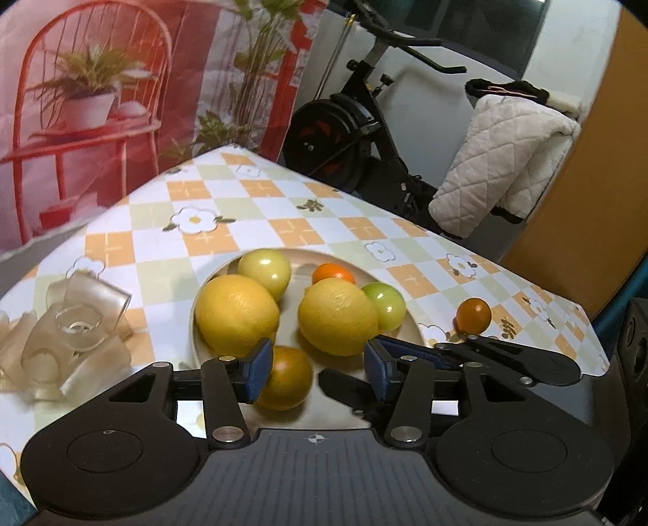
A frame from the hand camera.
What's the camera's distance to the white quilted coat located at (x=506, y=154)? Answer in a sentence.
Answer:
From the viewpoint of this photo, the white quilted coat located at (x=506, y=154) is 26.0 in away.
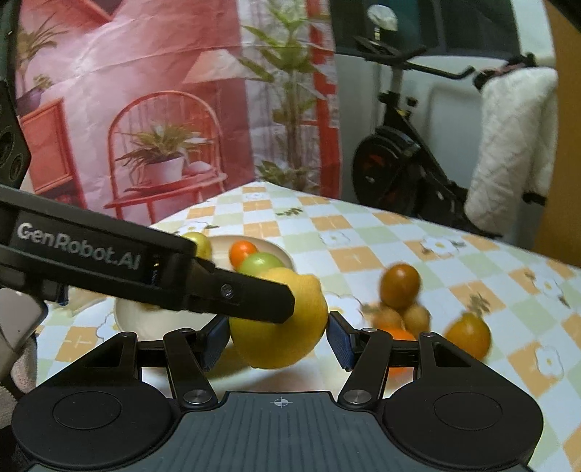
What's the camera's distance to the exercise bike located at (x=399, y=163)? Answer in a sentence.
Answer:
From the viewpoint of this photo, the exercise bike located at (x=399, y=163) is 41.6 in away.
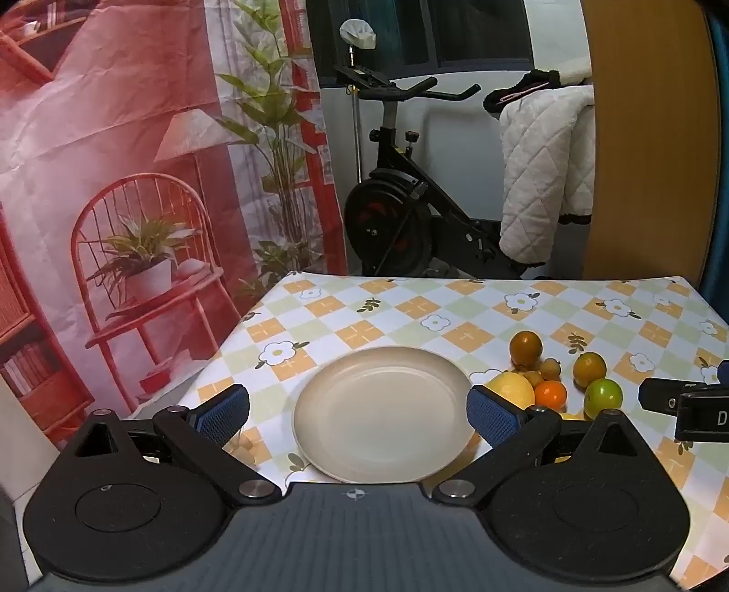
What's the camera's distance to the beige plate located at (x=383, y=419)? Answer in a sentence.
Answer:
From the viewpoint of this photo, the beige plate located at (x=383, y=419) is 14.0 in away.
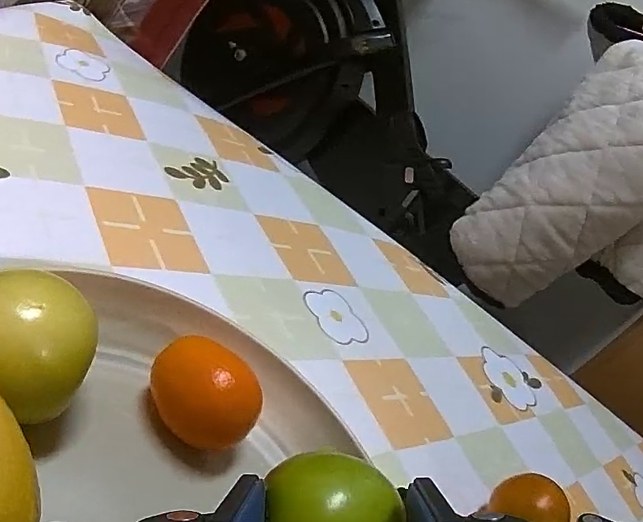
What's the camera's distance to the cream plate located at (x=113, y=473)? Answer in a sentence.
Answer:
From the viewpoint of this photo, the cream plate located at (x=113, y=473) is 6.8 in away.
